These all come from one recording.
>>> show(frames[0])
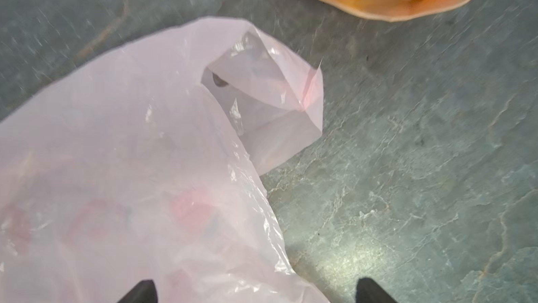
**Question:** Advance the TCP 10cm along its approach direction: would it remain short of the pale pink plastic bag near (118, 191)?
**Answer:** Yes

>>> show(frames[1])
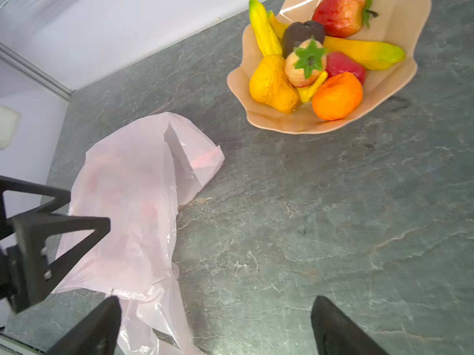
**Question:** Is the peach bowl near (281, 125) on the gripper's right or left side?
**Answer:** Right

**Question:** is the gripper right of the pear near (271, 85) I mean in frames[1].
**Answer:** No

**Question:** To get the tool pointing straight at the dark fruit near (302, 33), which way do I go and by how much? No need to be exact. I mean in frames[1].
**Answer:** 12cm right; 13cm up

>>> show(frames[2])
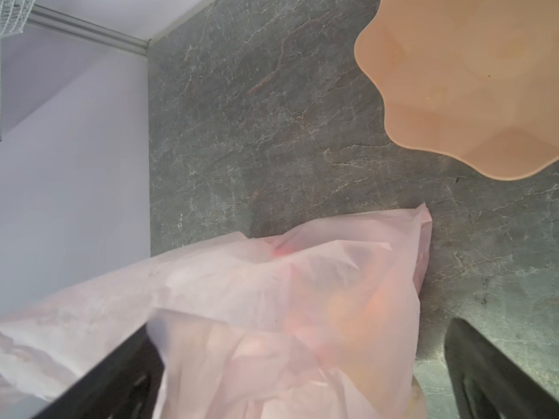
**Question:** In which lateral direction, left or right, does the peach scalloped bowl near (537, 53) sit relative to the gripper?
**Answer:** Right

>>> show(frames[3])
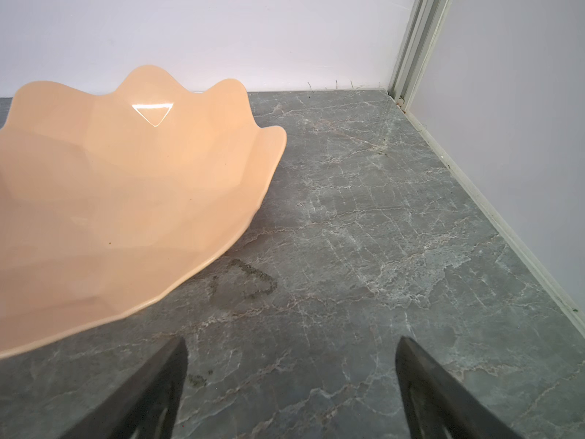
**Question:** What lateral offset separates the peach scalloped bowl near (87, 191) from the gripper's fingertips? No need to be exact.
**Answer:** 18cm left

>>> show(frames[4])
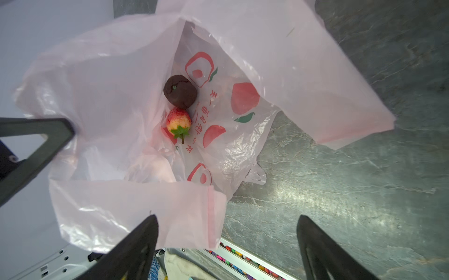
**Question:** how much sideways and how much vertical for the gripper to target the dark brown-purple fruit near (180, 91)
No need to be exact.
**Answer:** 9cm left; 3cm up

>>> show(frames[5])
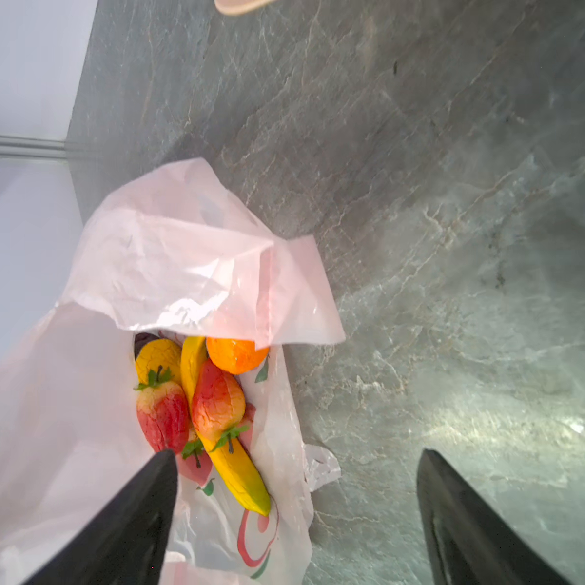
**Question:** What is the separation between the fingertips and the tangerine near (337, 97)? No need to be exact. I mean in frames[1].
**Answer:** Approx. 28cm

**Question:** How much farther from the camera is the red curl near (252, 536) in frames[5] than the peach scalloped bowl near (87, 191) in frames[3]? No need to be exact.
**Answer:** 10cm

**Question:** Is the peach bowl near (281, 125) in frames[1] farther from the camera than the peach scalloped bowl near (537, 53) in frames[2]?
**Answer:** Yes

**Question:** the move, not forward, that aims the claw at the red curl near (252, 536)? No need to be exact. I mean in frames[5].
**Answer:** 4cm left; 26cm down

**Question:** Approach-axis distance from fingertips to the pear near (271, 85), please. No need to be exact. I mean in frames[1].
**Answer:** Approx. 28cm

